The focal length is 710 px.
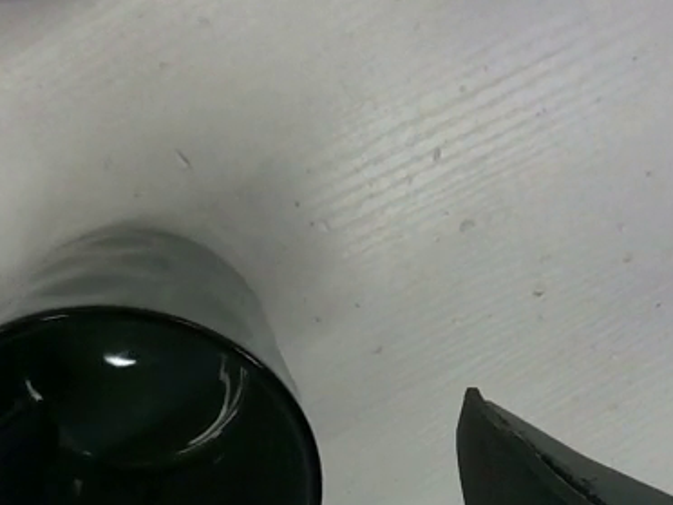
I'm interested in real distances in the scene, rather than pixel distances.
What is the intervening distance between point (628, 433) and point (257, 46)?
19.3 cm

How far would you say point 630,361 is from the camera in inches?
10.20

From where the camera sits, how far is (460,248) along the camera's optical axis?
0.236 metres

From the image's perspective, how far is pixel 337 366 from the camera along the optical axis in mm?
239

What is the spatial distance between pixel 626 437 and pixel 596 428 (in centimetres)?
1.4

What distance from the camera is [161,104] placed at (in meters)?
0.208

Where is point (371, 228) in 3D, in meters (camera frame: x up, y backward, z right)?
(0.007, -0.229, 0.011)

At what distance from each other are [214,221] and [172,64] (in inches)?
1.86

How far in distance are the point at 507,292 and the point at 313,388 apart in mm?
73

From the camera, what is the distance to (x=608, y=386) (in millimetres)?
260

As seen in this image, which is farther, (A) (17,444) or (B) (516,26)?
(B) (516,26)

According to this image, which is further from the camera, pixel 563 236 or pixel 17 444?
pixel 563 236

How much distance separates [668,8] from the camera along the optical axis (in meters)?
0.228

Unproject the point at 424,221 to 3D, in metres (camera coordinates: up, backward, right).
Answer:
(0.009, -0.231, 0.028)

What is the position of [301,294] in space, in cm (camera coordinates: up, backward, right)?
(-1.4, -23.0, -1.2)

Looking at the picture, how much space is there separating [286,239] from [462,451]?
100 millimetres

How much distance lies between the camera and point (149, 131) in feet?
0.685

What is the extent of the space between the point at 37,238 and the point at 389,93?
0.378 ft

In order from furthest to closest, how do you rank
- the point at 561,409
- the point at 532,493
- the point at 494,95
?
the point at 561,409 > the point at 494,95 > the point at 532,493

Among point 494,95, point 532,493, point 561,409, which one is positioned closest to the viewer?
point 532,493

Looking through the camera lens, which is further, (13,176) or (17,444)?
(13,176)

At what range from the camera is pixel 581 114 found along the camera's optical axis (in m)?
0.231

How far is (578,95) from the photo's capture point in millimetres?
230
